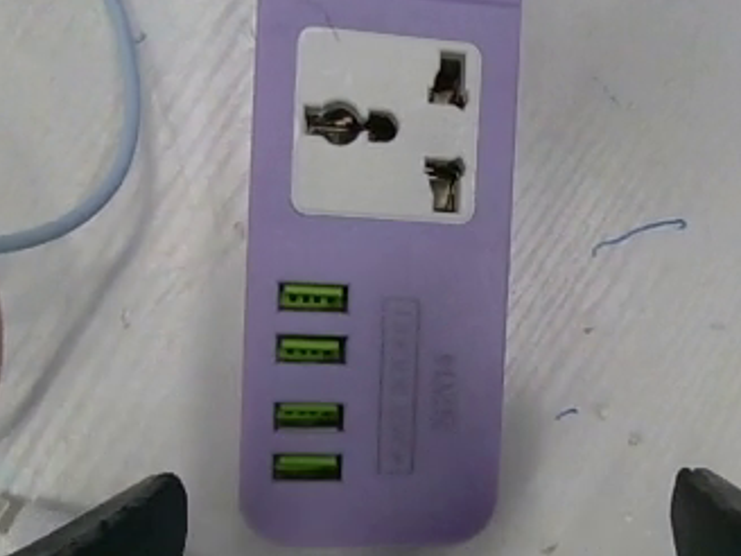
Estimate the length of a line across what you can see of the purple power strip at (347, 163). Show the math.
Actual size ≈ 4.7 cm
Edges: (254, 159), (511, 171)
Size in pixels = √((511 - 254)² + (171 - 159)²) = 257 px
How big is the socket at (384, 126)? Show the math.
Actual size ≈ 3.4 cm
Edges: (378, 218), (391, 36)
Size in pixels = √((391 - 378)² + (218 - 36)²) = 182 px
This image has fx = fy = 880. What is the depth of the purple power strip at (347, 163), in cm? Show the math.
Distance = focal length × actual size / size in pixels = 880 × 4.7 / 257 = 16.1 cm
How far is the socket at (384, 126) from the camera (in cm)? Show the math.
Distance = focal length × actual size / size in pixels = 880 × 3.4 / 182 = 16.4 cm
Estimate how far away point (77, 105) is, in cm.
17.5
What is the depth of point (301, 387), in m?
0.157
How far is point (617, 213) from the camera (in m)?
0.199
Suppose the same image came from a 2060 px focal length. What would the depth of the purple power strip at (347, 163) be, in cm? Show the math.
Distance = focal length × actual size / size in pixels = 2060 × 4.7 / 257 = 37.7 cm
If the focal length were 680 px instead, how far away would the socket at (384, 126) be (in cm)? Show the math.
Distance = focal length × actual size / size in pixels = 680 × 3.4 / 182 = 12.7 cm
